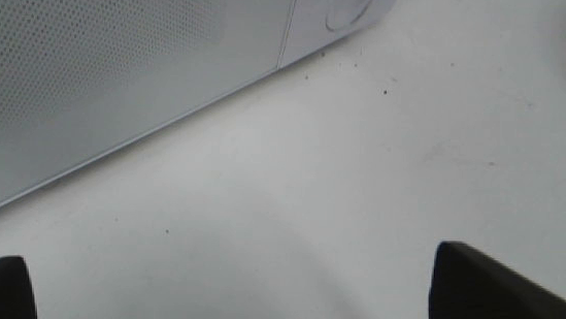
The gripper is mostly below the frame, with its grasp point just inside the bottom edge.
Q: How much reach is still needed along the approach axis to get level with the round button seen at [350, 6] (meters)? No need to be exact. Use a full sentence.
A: The along-axis distance from the fingertips to the round button seen at [350, 6] works out to 0.22 m.
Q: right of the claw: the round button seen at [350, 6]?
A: Yes
